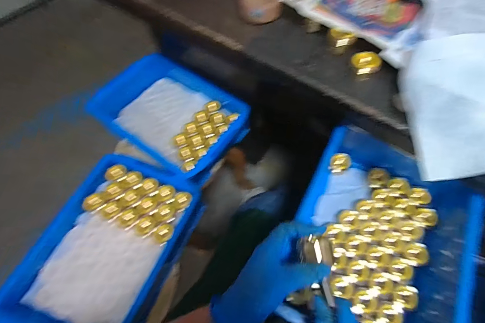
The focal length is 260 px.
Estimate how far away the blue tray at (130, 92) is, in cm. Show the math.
Edge pixels: (110, 80), (222, 155)
Actual size: about 35.9 cm
Size in pixels = sqrt((222 - 110)^2 + (155 - 80)^2) = 135 px
Depth = focal length * actual size / size in pixels = 260 * 35.9 / 135 = 69.1 cm
